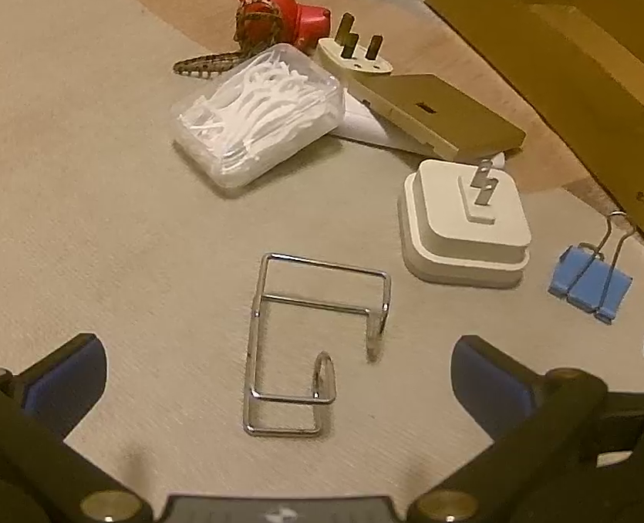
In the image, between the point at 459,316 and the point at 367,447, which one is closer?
the point at 367,447

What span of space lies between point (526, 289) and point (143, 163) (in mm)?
218

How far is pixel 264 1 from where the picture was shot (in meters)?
0.36

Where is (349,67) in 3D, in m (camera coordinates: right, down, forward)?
(0.019, -0.124, 0.353)

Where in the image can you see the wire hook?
[254,342]

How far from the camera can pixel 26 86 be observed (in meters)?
0.33

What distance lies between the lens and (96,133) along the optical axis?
0.31 meters

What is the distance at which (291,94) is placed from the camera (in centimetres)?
30.6

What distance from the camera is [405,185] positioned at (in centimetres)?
29.9

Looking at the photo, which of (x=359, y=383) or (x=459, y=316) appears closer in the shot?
(x=359, y=383)

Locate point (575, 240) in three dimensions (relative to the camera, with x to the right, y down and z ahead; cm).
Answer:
(15.1, -1.0, 31.9)

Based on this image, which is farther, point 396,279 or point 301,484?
point 396,279

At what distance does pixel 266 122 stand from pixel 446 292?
0.13m

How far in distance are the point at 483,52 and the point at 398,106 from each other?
0.17 metres

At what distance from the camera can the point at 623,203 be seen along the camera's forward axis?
0.34 m

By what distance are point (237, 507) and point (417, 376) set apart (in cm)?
19.2

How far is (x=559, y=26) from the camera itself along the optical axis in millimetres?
516

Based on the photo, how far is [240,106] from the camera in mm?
299
